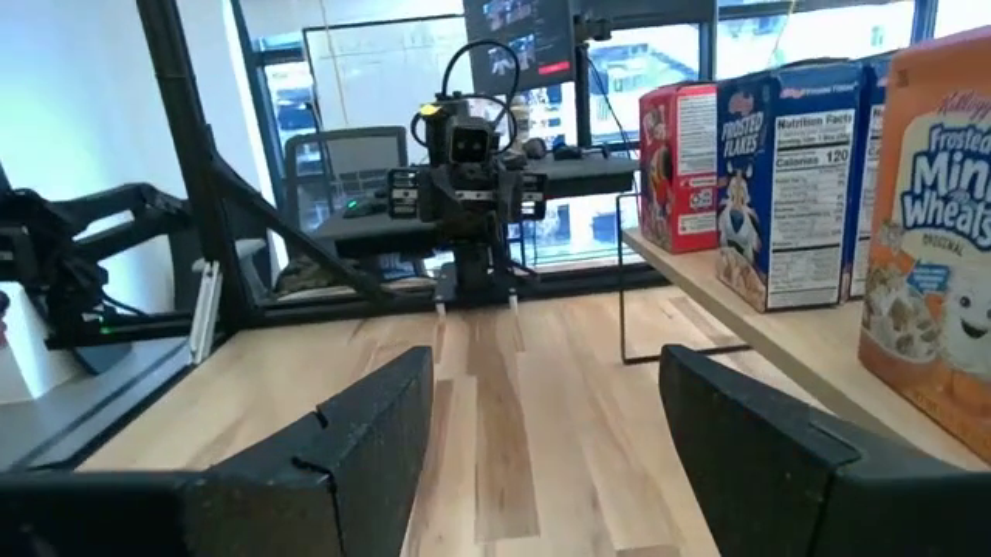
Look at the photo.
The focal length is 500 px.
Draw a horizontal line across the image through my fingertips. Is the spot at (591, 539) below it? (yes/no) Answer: Yes.
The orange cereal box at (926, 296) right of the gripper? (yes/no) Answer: yes
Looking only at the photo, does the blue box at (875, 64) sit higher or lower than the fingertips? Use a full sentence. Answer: In the photo, the blue box at (875, 64) appears higher than the fingertips.
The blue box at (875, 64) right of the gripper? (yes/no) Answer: yes
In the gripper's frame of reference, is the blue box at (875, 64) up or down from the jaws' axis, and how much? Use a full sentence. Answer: The vertical component of the blue box at (875, 64)'s offset from the gripper axis, in the wrist image, is 2.7 in up.
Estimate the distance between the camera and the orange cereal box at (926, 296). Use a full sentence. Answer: Along the camera's viewing axis, the orange cereal box at (926, 296) is 6.5 in out.
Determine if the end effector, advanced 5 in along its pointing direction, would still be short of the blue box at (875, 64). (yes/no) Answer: yes
